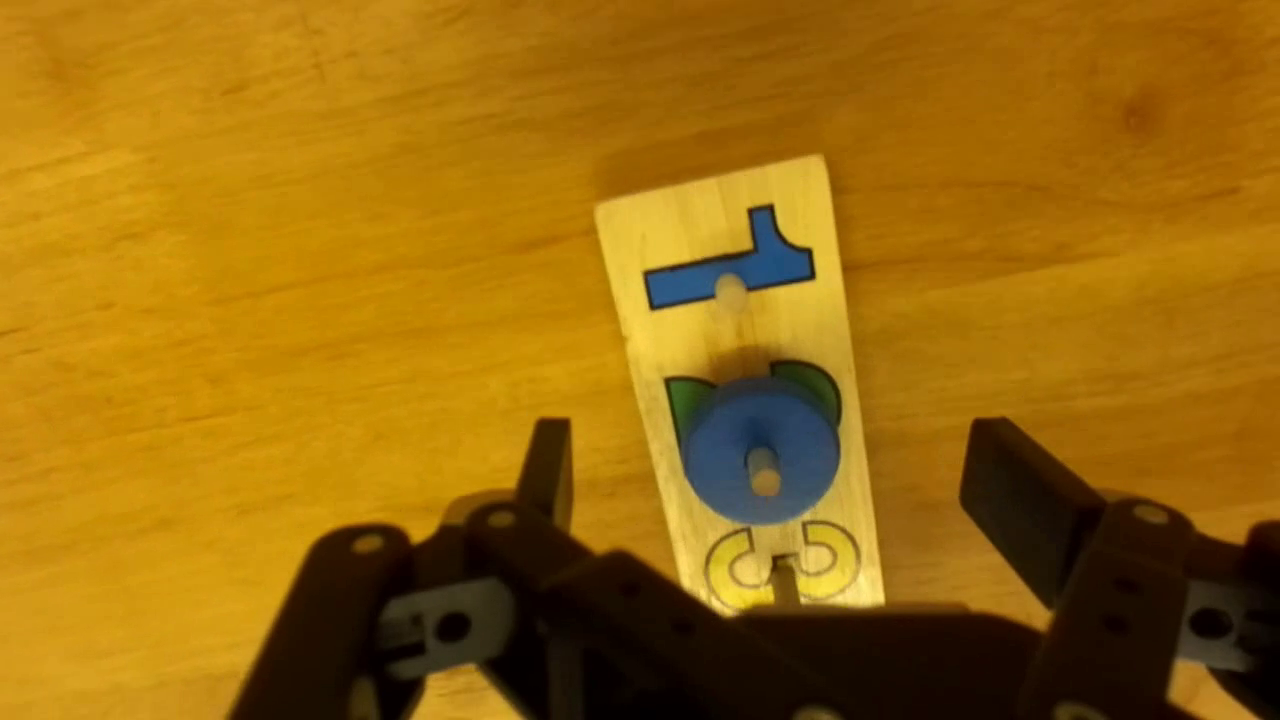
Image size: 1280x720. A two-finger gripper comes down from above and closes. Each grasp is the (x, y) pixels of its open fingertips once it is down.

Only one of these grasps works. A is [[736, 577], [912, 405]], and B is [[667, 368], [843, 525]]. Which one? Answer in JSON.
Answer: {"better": "B", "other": "slips"}

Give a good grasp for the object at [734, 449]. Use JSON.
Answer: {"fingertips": [[641, 468], [881, 423]]}

